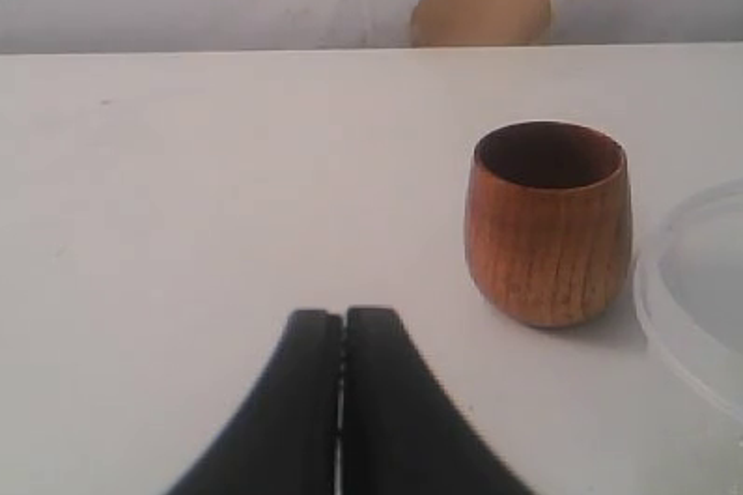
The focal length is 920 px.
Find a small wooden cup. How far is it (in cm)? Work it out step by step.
Pixel: (549, 193)
Opposite edges: (548, 124), (548, 327)
Apparent size = 327 - 124 = 203 px
Real size ≈ 9.0 cm
Distance from the camera = focal length * real size / apparent size = 920 * 9.0 / 203 = 40.8 cm
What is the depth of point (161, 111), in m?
0.628
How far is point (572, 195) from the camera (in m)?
0.373
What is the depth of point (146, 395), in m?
0.397
